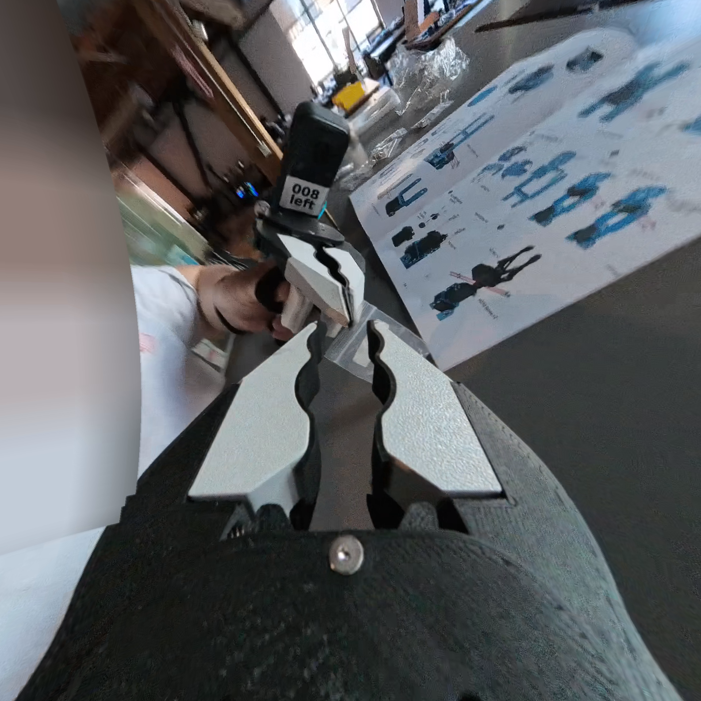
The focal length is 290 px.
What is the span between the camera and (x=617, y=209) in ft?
0.605

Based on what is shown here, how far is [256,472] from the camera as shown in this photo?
68 mm

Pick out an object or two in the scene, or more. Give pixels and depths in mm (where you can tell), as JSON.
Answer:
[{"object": "bag", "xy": [364, 351]}, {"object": "dark table", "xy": [588, 379], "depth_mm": 140}]

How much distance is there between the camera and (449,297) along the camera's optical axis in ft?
0.734

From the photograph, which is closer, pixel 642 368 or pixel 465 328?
pixel 642 368

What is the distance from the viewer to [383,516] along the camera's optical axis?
15.5cm

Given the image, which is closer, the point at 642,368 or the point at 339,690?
the point at 339,690

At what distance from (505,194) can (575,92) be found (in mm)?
136

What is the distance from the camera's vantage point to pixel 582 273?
0.173m

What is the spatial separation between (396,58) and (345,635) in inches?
39.62

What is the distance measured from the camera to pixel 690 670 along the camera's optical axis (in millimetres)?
83

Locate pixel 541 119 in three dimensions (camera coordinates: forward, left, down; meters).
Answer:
(0.284, -0.185, -0.223)

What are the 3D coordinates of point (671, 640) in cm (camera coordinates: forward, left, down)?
(8.8, -9.6, 8.7)

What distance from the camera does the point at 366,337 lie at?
175 millimetres

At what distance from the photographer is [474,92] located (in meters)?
0.432

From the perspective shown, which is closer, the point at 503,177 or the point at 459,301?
the point at 459,301

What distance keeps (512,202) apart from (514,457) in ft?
0.807

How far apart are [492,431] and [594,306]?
132mm
